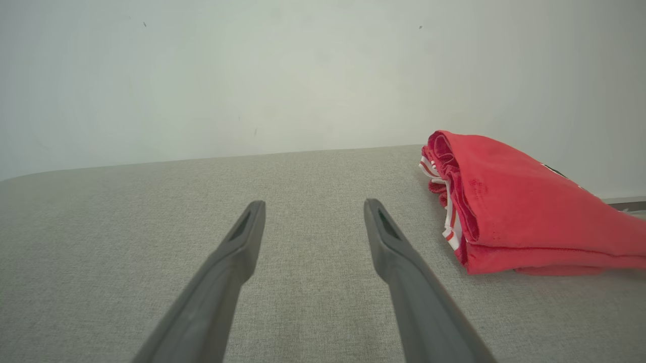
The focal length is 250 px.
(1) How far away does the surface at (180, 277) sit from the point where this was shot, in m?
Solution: 0.222
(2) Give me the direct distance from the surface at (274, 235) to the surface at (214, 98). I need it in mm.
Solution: 454
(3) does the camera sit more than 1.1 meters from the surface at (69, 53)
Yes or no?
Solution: no
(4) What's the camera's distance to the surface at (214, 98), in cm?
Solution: 56.5
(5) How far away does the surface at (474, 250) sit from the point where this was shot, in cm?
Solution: 19.5
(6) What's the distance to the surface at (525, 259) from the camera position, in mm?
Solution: 193
